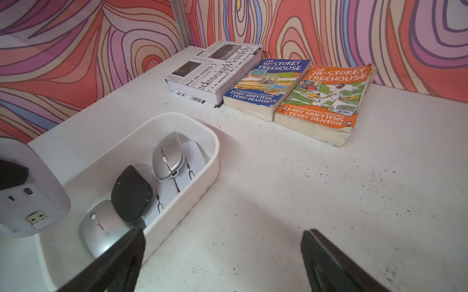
How far must the fingertips go to be at the newspaper at (212,68)?
0.439m
In the wrist image, what vertical offset does the book at (319,111) have from the end effector's pointing axis?
0.004m up
Looking at the gripper, is the mouse at (103,227) off to its left or its right?
left
